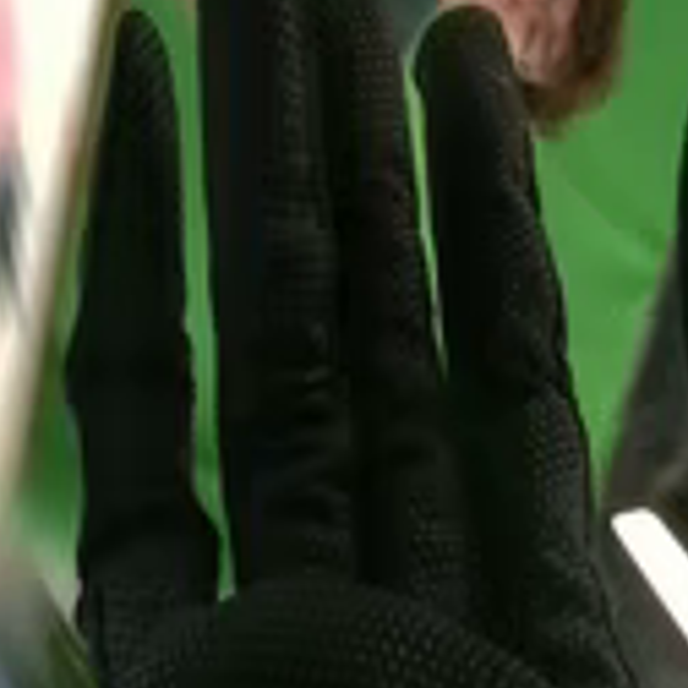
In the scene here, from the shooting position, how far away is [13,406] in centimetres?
42.6

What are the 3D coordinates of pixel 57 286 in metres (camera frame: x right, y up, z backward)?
(-0.210, 0.024, -0.455)

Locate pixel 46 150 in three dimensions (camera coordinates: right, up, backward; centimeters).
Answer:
(-18.3, 6.7, -38.0)

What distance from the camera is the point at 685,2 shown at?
4.967 feet

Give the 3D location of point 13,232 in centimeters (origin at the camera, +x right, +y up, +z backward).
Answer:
(-19.1, 3.7, -35.7)

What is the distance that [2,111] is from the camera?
31.5 cm

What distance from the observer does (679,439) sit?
115.57 inches

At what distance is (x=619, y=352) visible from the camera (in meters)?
1.57

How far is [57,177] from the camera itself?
40.7cm

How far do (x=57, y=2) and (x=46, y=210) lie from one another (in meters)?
0.09

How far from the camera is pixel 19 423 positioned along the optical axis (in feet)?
1.46

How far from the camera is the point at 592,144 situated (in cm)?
154.2

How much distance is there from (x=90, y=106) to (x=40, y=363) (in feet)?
0.38

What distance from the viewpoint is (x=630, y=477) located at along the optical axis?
2.91 meters
